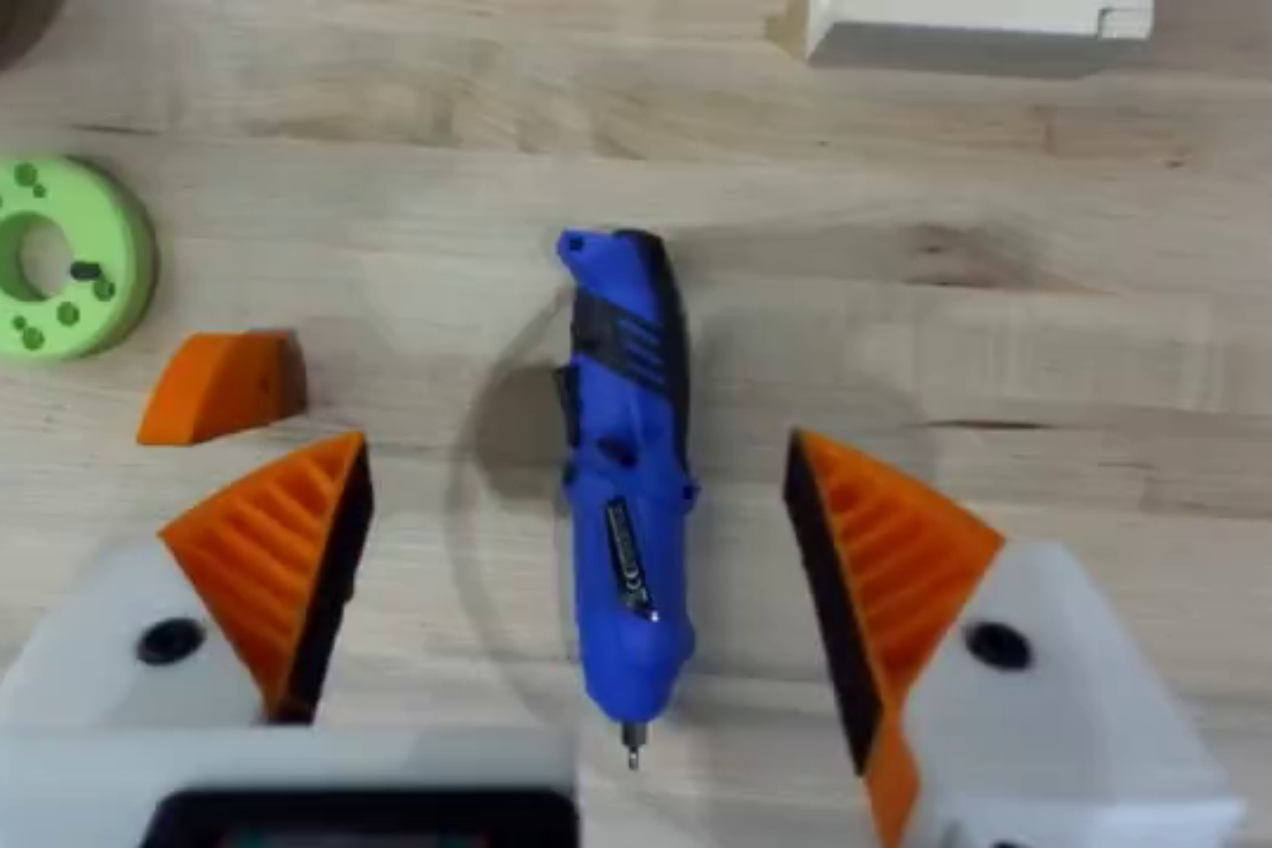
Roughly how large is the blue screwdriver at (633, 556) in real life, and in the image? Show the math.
Actual size ≈ 21.3 cm
Opposite edges: (614, 233), (645, 744)
Apparent size = √((645 - 614)² + (744 - 233)²) = 512 px
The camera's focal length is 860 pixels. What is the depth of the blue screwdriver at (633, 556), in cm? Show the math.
Depth = focal length · actual size / apparent size = 860 · 21.3 / 512 = 35.8 cm
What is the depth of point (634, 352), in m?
0.340
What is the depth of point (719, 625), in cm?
38.5
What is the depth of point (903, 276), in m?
0.368
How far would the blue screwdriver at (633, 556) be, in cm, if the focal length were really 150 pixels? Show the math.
Depth = focal length · actual size / apparent size = 150 · 21.3 / 512 = 6.2 cm
